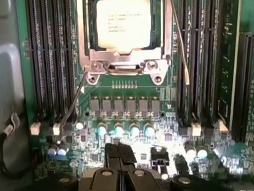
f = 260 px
At what distance from the camera does the point at <211, 102> appear? That's 22.9 cm.
Please verify whether the lens is less than 40 cm from the point at <127, 89>. Return a boolean. True
If I'm looking through this camera, how far away is the point at <13, 60>? Approximately 21.7 cm.
The cpu seen at <123, 23>: more than 30 cm from the lens or not? Return a boolean. False
